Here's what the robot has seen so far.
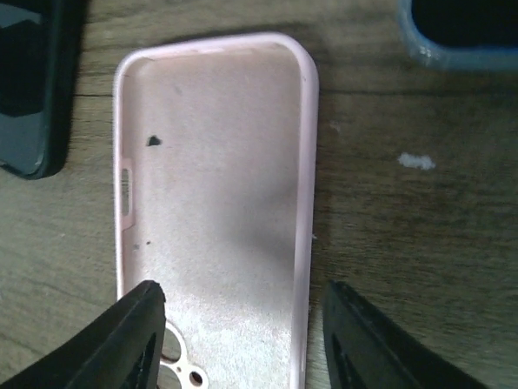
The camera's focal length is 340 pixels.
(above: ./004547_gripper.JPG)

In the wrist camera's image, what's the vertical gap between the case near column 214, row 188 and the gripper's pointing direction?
0.6 inches up
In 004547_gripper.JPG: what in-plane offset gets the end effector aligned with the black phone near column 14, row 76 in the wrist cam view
4.2 inches to the left, then 1.9 inches up
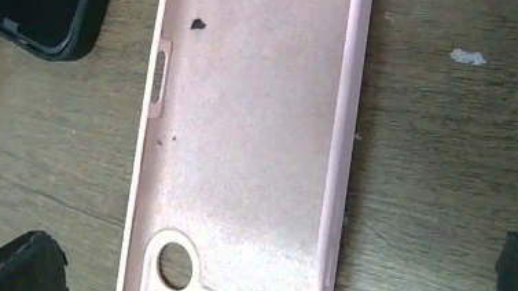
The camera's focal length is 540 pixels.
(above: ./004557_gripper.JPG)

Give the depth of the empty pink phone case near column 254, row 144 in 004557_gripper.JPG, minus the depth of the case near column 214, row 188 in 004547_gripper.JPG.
1.9 inches
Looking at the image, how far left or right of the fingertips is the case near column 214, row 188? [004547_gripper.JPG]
0.4 inches to the left
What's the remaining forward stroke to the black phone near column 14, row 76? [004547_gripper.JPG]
approx. 3.5 inches
